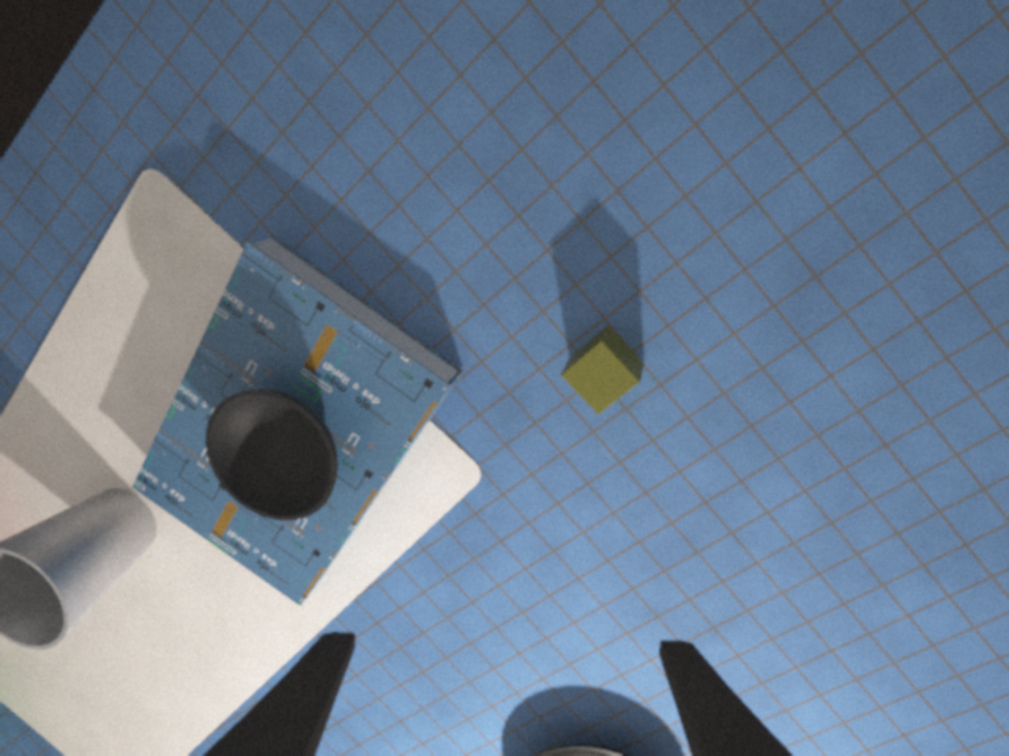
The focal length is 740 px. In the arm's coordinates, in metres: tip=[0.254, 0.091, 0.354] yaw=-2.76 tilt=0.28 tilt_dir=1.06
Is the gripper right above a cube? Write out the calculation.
Cube: at (603, 369)
Going straight down, the gripper lands at: (629, 300)
Error right in the picture ≈ -0.009 m
Error up in the picture ≈ -0.031 m
Picture right, in the arm's axes = (cos(yaw), sin(yaw)) = (cos(-2.76), sin(-2.76)) = (-0.928, -0.372)
Picture up, in the arm's axes = (-sin(yaw), cos(yaw)) = (0.372, -0.928)
Move = error right * picture right + error up * picture up = -0.009 * (-0.928, -0.372) + (-0.031) * (0.372, -0.928) = (-0.003, 0.032) m
New position = tip + move = (0.254, 0.091) + (-0.003, 0.032) = (0.251, 0.123) m
Distance to move = sqrt((-0.003)^2 + 0.032^2) = 0.032 m
Lined up (within 0.02 m)? 0.032 >= 0.02, so no
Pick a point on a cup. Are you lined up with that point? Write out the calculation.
Cup: at (71, 564)
Going straight down, the gripper lands at: (629, 300)
Error right in the picture ≈ -0.337 m
Error up in the picture ≈ -0.184 m
Picture right, in the arm's axes = (cos(yaw), sin(yaw)) = (cos(-2.76), sin(-2.76)) = (-0.928, -0.372)
Picture up, in the arm's axes = (-sin(yaw), cos(yaw)) = (0.372, -0.928)
Move = error right * picture right + error up * picture up = -0.337 * (-0.928, -0.372) + (-0.184) * (0.372, -0.928) = (0.244, 0.296) m
New position = tip + move = (0.254, 0.091) + (0.244, 0.296) = (0.498, 0.387) m
Distance to move = sqrt(0.244^2 + 0.296^2) = 0.384 m
Lined up (within 0.02 m)? 0.384 >= 0.02, so no
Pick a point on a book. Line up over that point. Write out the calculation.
Book: at (314, 363)
Going straight down, the gripper lands at: (629, 300)
Error right in the picture ≈ -0.184 m
Error up in the picture ≈ -0.047 m
Picture right, in the arm's axes = (cos(yaw), sin(yaw)) = (cos(-2.76), sin(-2.76)) = (-0.928, -0.372)
Picture up, in the arm's axes = (-sin(yaw), cos(yaw)) = (0.372, -0.928)
Move = error right * picture right + error up * picture up = -0.184 * (-0.928, -0.372) + (-0.047) * (0.372, -0.928) = (0.153, 0.112) m
New position = tip + move = (0.254, 0.091) + (0.153, 0.112) = (0.407, 0.203) m
Distance to move = sqrt(0.153^2 + 0.112^2) = 0.190 m
Lined up before the move (within 0.02 m)? 0.190 >= 0.02, so no
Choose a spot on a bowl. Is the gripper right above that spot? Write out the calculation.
Bowl: at (271, 454)
Going straight down, the gripper lands at: (629, 300)
Error right in the picture ≈ -0.216 m
Error up in the picture ≈ -0.112 m
Picture right, in the arm's axes = (cos(yaw), sin(yaw)) = (cos(-2.76), sin(-2.76)) = (-0.928, -0.372)
Picture up, in the arm's axes = (-sin(yaw), cos(yaw)) = (0.372, -0.928)
Move = error right * picture right + error up * picture up = -0.216 * (-0.928, -0.372) + (-0.112) * (0.372, -0.928) = (0.159, 0.184) m
New position = tip + move = (0.254, 0.091) + (0.159, 0.184) = (0.413, 0.275) m
Distance to move = sqrt(0.159^2 + 0.184^2) = 0.243 m
Lined up (within 0.02 m)? 0.243 >= 0.02, so no
